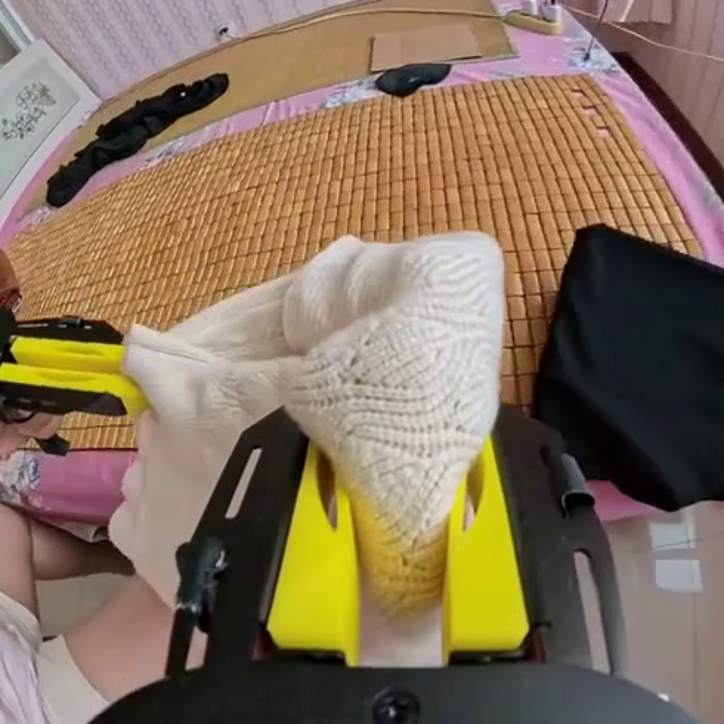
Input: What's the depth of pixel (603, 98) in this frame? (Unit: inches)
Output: 24.8 inches
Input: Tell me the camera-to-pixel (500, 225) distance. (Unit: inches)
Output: 21.9 inches
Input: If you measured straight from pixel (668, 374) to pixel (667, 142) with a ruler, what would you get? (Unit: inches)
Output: 18.9 inches
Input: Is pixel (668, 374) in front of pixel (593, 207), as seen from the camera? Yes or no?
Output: yes
